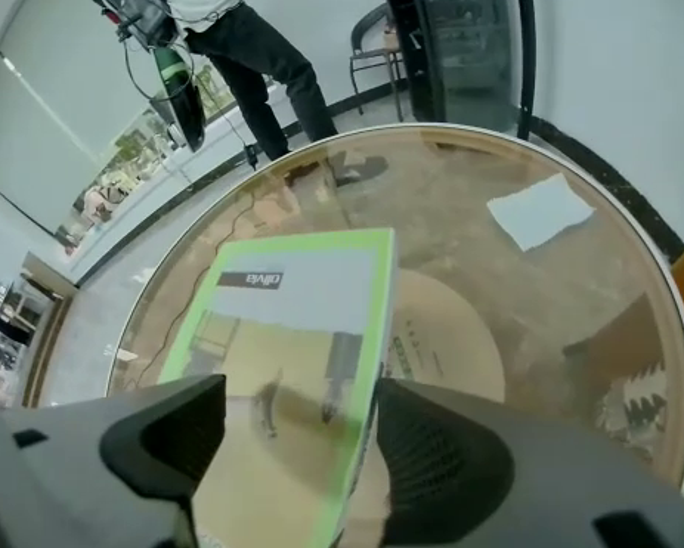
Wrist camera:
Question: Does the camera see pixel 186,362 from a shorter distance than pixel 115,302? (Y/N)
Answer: Y

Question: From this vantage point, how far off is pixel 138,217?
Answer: 1582 millimetres

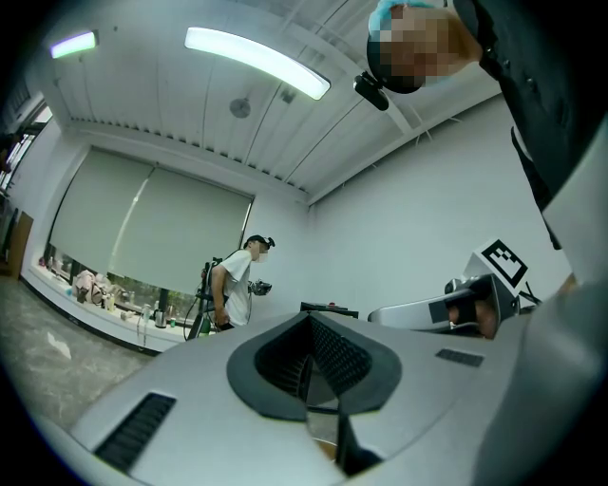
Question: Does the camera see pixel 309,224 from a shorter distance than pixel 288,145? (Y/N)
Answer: N

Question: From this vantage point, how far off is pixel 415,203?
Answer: 1111 millimetres

